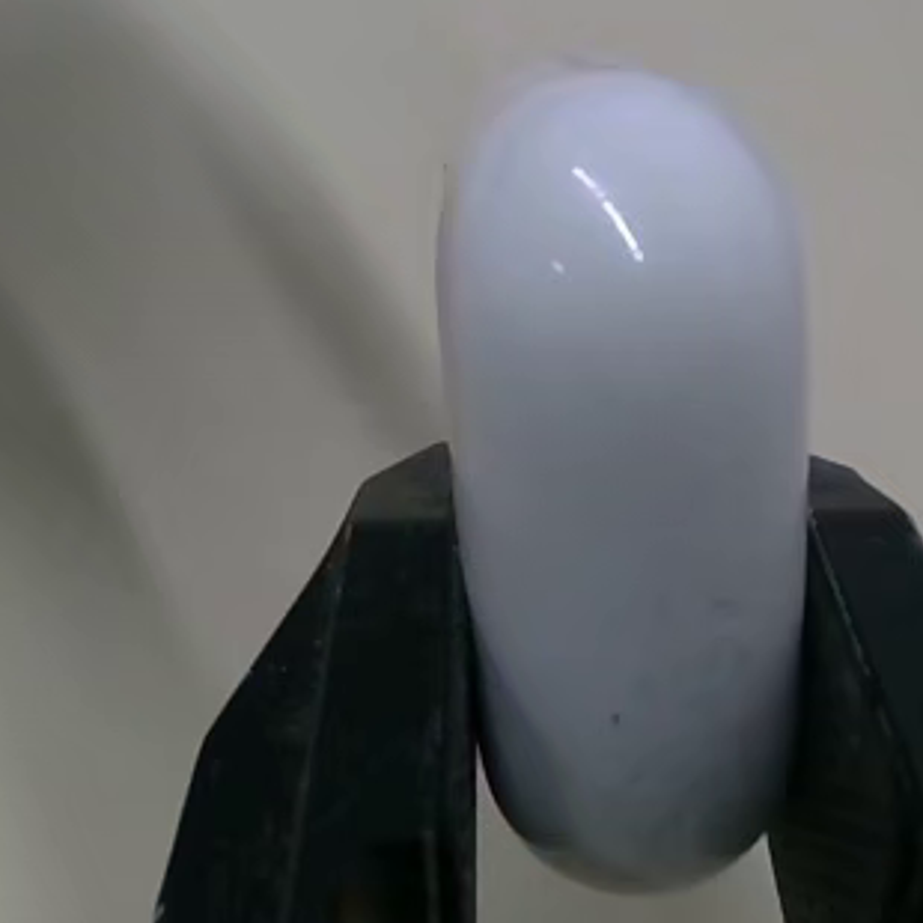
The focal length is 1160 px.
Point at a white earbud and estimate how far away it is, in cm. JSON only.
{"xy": [623, 266], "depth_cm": 6.2}
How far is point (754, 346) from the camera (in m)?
0.064
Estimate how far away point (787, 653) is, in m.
0.069
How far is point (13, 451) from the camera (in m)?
0.166
